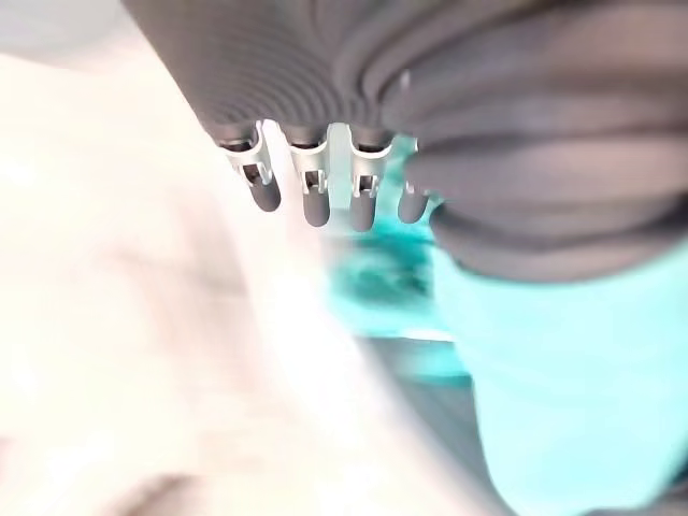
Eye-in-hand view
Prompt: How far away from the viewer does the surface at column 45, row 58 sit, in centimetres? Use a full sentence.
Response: The surface at column 45, row 58 lies at roughly 22.7 cm from the camera.

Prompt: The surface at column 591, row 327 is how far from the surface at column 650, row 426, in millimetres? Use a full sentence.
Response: Going straight from the surface at column 650, row 426 to the surface at column 591, row 327 covers 49 mm.

